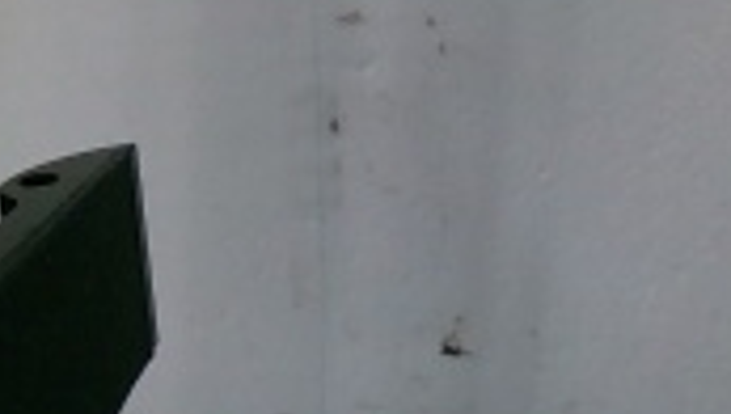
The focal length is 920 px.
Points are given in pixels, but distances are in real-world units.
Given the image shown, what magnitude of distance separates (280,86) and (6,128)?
0.294ft

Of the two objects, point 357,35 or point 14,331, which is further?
point 357,35

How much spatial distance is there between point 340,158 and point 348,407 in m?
0.079

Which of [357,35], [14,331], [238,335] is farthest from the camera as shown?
[238,335]

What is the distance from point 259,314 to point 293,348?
15 mm

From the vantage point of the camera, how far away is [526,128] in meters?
0.264

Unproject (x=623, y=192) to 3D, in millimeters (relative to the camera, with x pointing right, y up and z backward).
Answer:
(75, 4, -262)

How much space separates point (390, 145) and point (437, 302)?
49 millimetres

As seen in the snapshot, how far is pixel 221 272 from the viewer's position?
0.290 m

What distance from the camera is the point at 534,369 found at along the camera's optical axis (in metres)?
0.277

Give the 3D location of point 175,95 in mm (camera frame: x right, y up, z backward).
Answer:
(-57, 34, -282)

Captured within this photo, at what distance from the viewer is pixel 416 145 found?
0.271 meters

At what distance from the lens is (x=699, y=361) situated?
267 millimetres

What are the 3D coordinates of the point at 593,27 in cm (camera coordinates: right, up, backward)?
(6.5, 5.1, -25.5)

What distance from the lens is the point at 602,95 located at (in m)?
0.258

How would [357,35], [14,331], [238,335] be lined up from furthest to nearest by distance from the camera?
[238,335] → [357,35] → [14,331]

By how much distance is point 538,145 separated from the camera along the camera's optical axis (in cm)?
26.4

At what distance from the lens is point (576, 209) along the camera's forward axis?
26.6 cm

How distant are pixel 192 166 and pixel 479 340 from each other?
0.102m

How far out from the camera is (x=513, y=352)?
0.277 m

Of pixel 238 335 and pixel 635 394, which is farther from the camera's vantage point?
pixel 238 335

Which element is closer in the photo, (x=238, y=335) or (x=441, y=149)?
(x=441, y=149)

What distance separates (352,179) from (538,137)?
5.7 centimetres
